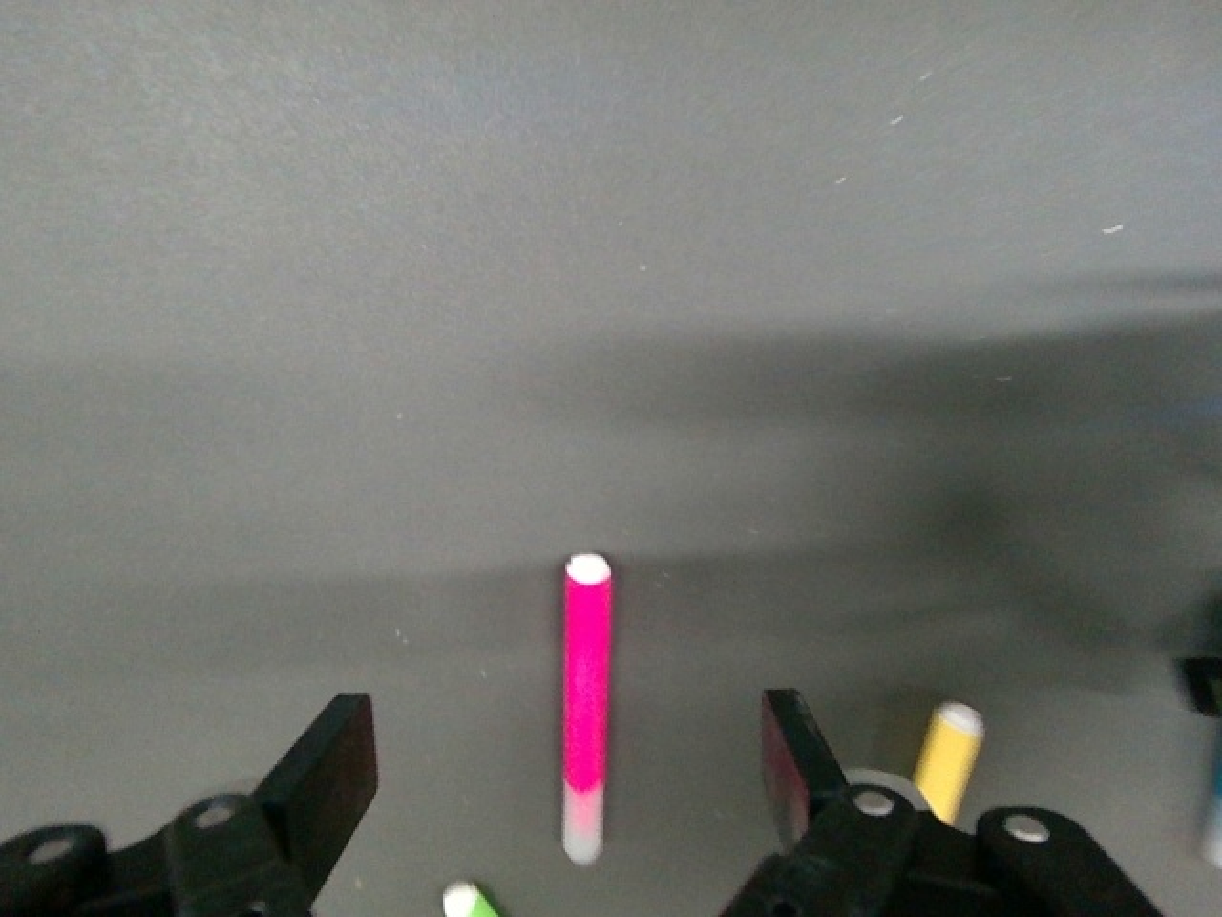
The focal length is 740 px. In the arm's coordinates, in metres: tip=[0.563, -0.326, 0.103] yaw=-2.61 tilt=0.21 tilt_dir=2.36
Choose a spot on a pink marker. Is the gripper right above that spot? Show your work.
Pink marker: pixel (587, 574)
Going straight down, the gripper lands at: (571, 560)
Offset right in the image ≈ 0.006 m
Offset up in the image ≈ -0.004 m
Image right, in the arm's axes = (cos(yaw), sin(yaw)) = (cos(-2.61), sin(-2.61)) = (-0.862, -0.507)
Image up, in the arm's axes = (-sin(yaw), cos(yaw)) = (0.507, -0.862)
Move = offset right × image right + offset up × image up = 0.006 × (-0.862, -0.507) + (-0.004) × (0.507, -0.862) = (-0.007, 0.000) m
New position = tip + move = (0.563, -0.326) + (-0.007, 0.000) = (0.556, -0.326) m
Length of the move = √((-0.007)² + 0.000²) = 0.007 m
Lined up (within 0.02 m)? 0.007 < 0.02, so yes
